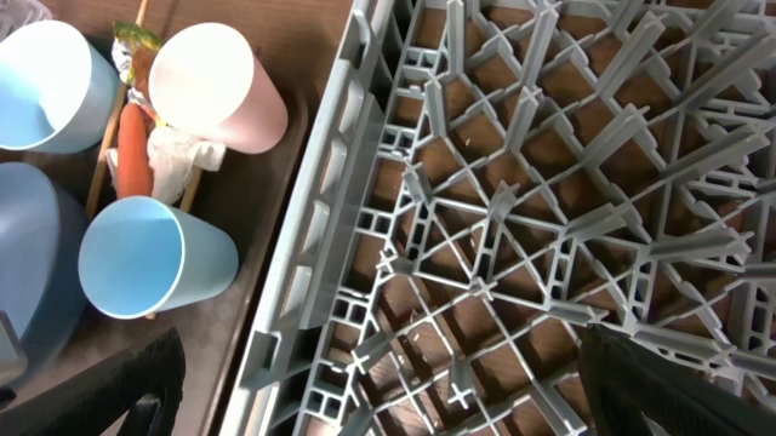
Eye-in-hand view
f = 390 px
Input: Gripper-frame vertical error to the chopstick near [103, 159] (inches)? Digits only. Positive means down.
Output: 1.0
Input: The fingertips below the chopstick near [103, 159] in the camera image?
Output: yes
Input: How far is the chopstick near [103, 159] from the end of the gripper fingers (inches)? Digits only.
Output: 14.3
